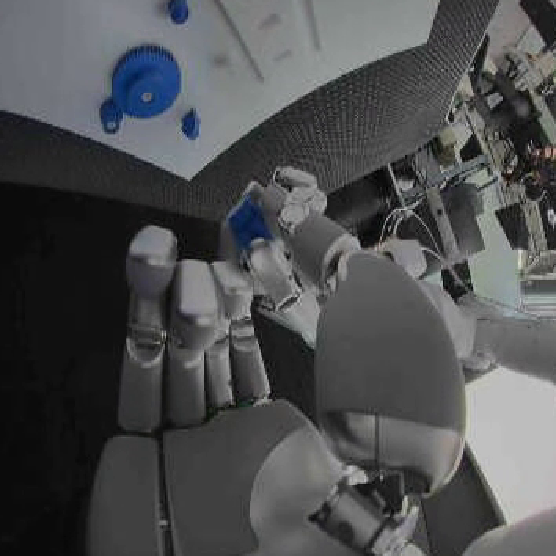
**At what distance from the camera does the round blue gear at column 142, row 79 appear? Give it in m. Tell me briefly.**
Roughly 0.116m from the viewpoint.

**How far does point column 170, row 181 lie from the point of view of this shot? Give it in m. Tell me briefly.**
Around 0.288m.

**Find the distance between point column 363, row 68 and the camera. Give it in m. Tell me briefly.**
0.212m from the camera.

**Estimate the distance from the camera to point column 376, row 57. Give it in m. Answer in a sentence.**
It's 0.196m away.

**is the camera less than 0.2m away from point column 369, row 128
Yes or no?**
no

**Estimate the camera's range to point column 195, row 123. Give it in m. Answer in a sentence.**
It's 0.189m away.

**Which one is closer up, point column 193, row 99 or point column 132, row 186? Answer in a sentence.**
The nearer one is point column 193, row 99.

**If you measured straight from point column 193, row 99 to the round blue gear at column 142, row 79 with a ruler, what would you get? Give it in m. Tell me briefly.**
Close to 0.071m.

